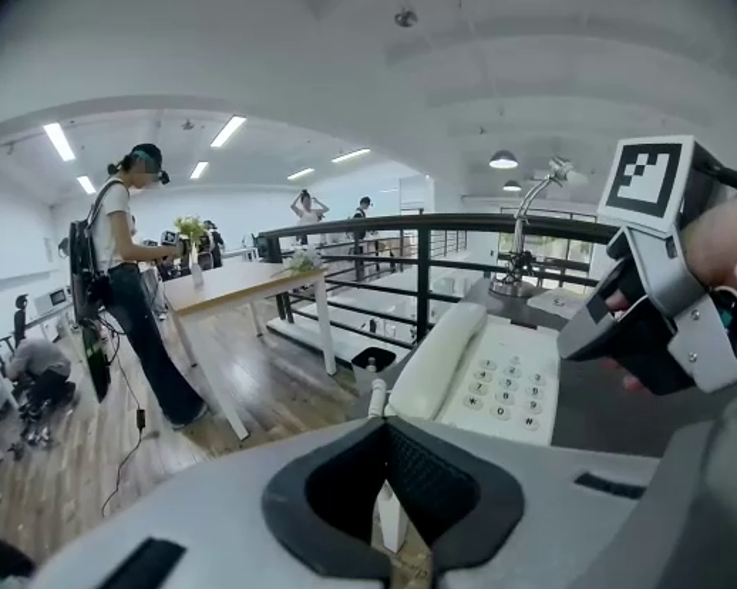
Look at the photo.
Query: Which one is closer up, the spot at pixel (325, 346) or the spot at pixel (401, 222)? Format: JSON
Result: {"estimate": "spot at pixel (401, 222)"}
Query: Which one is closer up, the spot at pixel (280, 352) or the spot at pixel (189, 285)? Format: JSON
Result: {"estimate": "spot at pixel (189, 285)"}
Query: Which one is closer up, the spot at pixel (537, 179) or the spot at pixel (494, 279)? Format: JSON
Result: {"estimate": "spot at pixel (494, 279)"}
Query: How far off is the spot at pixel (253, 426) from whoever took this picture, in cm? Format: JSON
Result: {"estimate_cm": 107.4}
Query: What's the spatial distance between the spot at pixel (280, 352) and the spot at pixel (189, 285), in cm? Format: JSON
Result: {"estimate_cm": 99.4}
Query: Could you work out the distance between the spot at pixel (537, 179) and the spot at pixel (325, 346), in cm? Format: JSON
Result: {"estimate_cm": 769.7}
